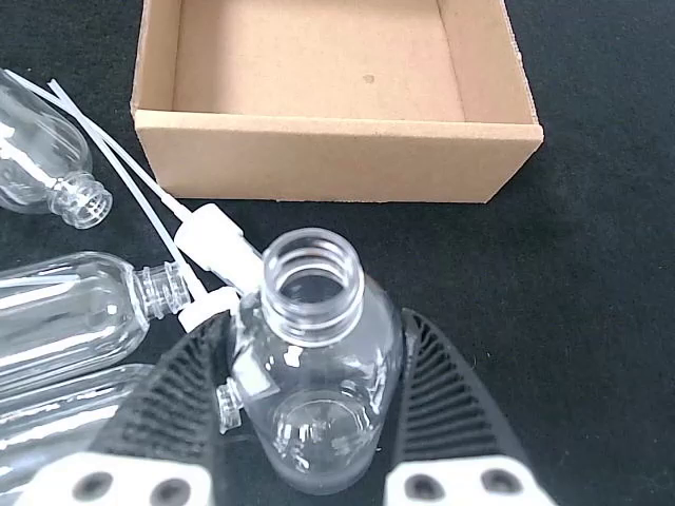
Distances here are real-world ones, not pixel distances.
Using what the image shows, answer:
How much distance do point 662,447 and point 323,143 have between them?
0.184 meters

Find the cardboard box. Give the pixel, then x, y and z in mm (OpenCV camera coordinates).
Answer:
(338, 159), at (3, -33, 183)

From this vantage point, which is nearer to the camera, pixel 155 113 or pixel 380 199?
pixel 155 113

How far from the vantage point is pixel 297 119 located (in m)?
0.167

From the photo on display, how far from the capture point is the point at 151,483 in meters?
0.075

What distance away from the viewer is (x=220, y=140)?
168 millimetres

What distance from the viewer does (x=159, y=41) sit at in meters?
0.197

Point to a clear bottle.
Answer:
(317,370)

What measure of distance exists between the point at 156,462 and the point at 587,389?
0.601ft

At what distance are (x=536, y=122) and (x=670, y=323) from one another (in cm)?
11.6

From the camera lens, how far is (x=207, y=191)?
0.200 m

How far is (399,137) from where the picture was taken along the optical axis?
172 mm

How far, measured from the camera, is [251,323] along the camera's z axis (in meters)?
0.112

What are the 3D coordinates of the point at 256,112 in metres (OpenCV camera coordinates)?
(-0.035, -0.063, 0.225)

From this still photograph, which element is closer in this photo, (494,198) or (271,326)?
(271,326)

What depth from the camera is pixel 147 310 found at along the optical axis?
17.0cm

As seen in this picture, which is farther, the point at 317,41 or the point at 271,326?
the point at 317,41

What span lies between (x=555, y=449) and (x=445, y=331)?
6.1cm

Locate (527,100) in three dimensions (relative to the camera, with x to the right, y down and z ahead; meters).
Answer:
(0.076, -0.057, 0.187)
